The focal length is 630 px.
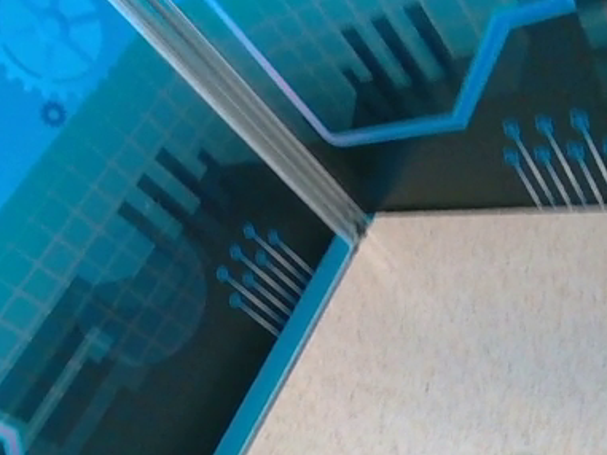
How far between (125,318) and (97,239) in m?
0.10

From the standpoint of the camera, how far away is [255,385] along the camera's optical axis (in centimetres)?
88.4

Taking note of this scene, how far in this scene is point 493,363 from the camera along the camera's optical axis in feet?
2.12

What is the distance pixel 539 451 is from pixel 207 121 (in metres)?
0.57

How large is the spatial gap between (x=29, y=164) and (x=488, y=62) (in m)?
0.50

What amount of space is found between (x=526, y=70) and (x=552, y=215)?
20.0 cm

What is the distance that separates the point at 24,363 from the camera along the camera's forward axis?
0.69 m

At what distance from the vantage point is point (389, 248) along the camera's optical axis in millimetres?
874

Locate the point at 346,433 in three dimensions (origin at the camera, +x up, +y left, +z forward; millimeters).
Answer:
(-240, -50, 708)

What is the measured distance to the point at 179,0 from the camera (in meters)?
0.78

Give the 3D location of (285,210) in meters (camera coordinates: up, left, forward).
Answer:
(0.023, 0.026, 0.933)

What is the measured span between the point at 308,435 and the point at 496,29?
49.1cm

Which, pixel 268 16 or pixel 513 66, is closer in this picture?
pixel 513 66

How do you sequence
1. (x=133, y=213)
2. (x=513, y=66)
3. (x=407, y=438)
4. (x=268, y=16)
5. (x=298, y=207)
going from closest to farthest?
(x=513, y=66) → (x=407, y=438) → (x=268, y=16) → (x=133, y=213) → (x=298, y=207)

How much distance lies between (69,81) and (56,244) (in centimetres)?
18.8

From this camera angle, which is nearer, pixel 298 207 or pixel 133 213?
pixel 133 213

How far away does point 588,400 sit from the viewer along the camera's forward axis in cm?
55.5

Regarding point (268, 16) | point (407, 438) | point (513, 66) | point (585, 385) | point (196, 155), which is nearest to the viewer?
point (585, 385)

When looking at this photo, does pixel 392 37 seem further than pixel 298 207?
No

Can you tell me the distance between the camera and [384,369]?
0.73 m

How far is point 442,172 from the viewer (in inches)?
31.22

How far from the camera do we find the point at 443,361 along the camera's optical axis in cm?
68.7

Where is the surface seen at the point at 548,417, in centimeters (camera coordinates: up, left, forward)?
(-17.7, -22.8, 56.6)
